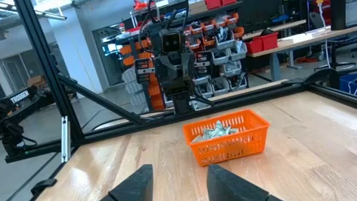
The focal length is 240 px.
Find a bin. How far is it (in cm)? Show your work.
Pixel: (228, 137)
Opposite edges: (190, 146), (269, 127)
Size in pixels = √((269 − 190)² + (146 − 127)²) = 81 px
Physical size ≈ 14.3 cm
Depth = focal length × physical size / size in pixels = 240 × 14.3 / 81 = 42.4 cm
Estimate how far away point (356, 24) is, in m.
2.004
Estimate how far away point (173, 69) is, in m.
0.513
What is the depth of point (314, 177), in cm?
35.2
